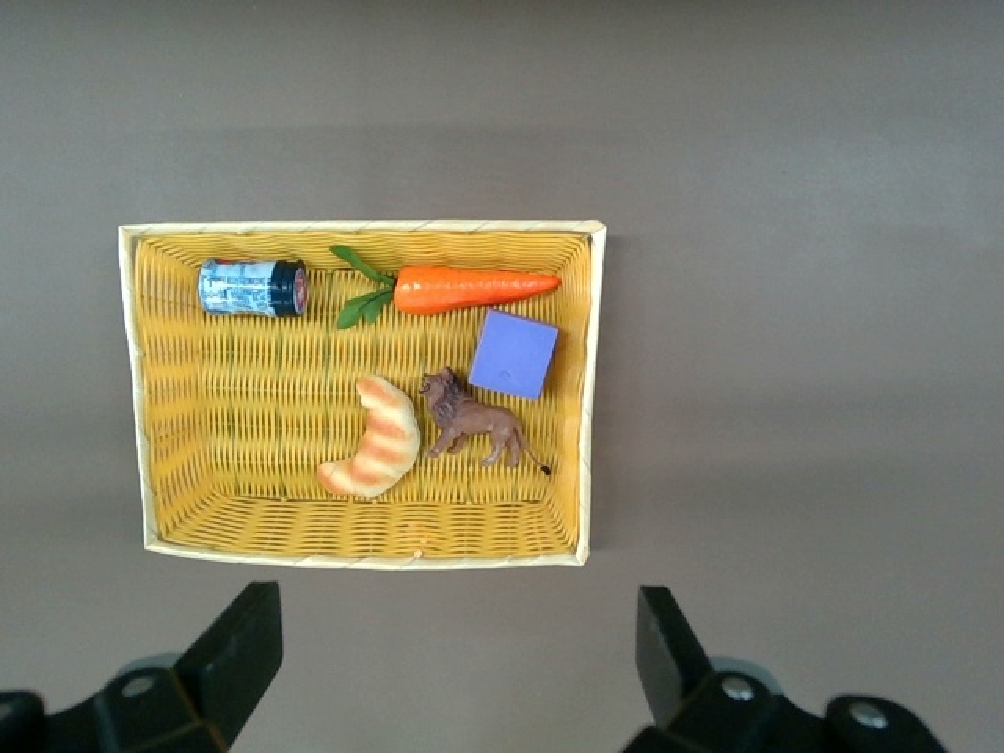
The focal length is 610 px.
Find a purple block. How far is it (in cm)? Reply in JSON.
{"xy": [513, 353], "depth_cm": 49.5}
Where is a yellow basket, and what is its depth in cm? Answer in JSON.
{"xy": [245, 400], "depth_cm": 56.0}
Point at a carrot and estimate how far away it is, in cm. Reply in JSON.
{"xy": [419, 289], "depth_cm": 51.4}
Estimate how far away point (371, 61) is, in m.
0.52
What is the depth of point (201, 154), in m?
0.54
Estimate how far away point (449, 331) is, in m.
0.55
